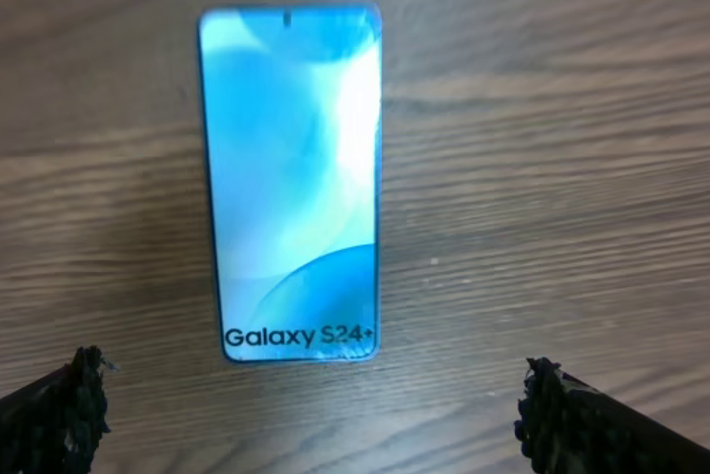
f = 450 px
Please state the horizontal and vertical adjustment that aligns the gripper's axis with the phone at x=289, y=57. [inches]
Left: 0.5 in, up: 2.2 in.
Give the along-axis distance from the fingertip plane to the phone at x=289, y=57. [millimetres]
125 mm.
